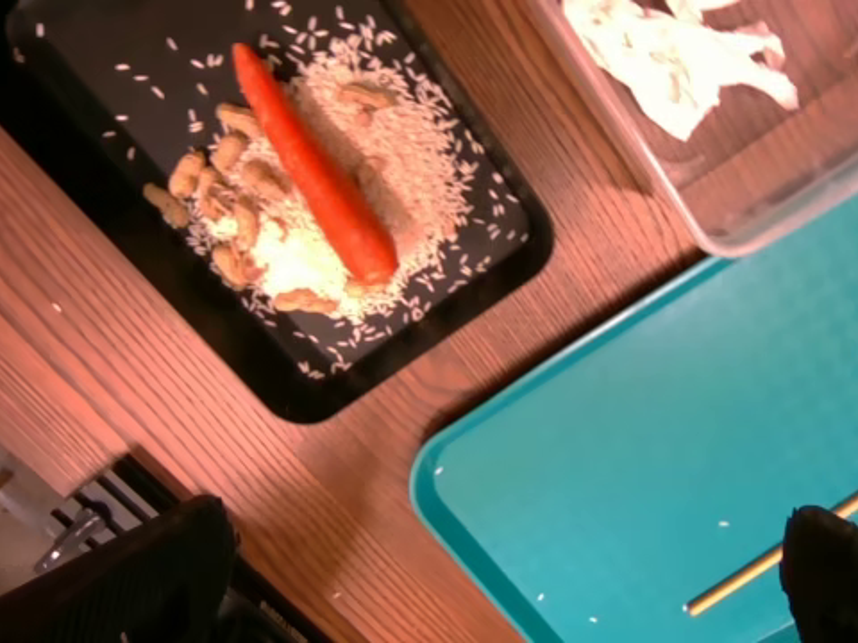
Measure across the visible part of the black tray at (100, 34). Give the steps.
True size: about 18.8 cm
Edges: (122, 249), (421, 36)
Size in pixels = sqrt((421 - 122)^2 + (249 - 36)^2) = 367 px
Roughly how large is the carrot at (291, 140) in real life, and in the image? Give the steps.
True size: about 13.3 cm
Edges: (232, 55), (388, 280)
Size in pixels = sqrt((388 - 232)^2 + (280 - 55)^2) = 274 px
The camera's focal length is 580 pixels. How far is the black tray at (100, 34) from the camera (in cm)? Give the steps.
Depth = focal length * true size / size in pixels = 580 * 18.8 / 367 = 29.7 cm
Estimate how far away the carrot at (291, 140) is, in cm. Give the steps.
Depth = focal length * true size / size in pixels = 580 * 13.3 / 274 = 28.2 cm
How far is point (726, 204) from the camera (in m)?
0.33
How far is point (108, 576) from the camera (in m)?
0.07
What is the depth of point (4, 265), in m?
0.33
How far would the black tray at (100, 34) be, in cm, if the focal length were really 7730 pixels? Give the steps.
Depth = focal length * true size / size in pixels = 7730 * 18.8 / 367 = 396.0 cm
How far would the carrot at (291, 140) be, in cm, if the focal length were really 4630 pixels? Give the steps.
Depth = focal length * true size / size in pixels = 4630 * 13.3 / 274 = 224.7 cm
